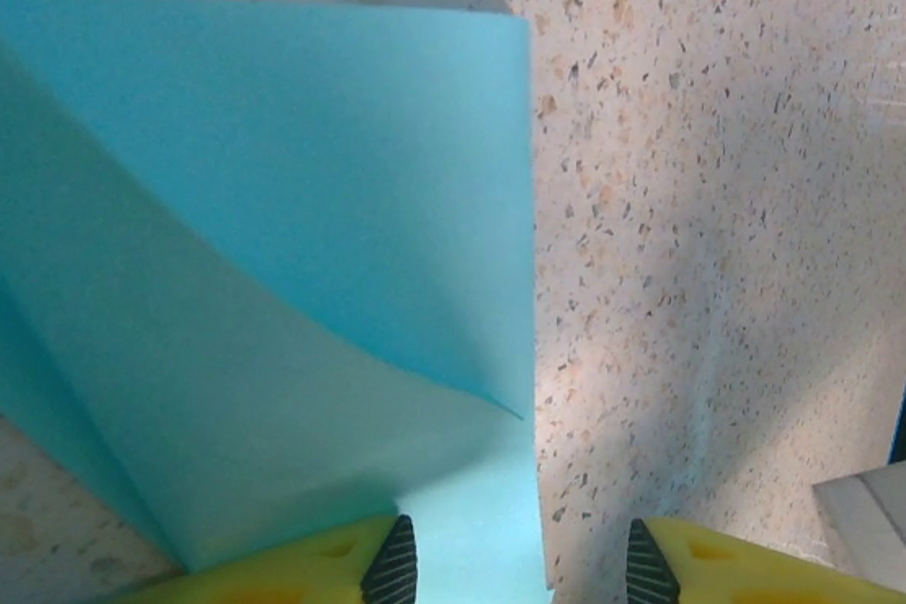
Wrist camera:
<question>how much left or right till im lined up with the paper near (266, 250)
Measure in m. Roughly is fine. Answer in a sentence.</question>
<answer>Relative to the jaws, the side-to-side position of the paper near (266, 250) is 0.03m to the left.</answer>
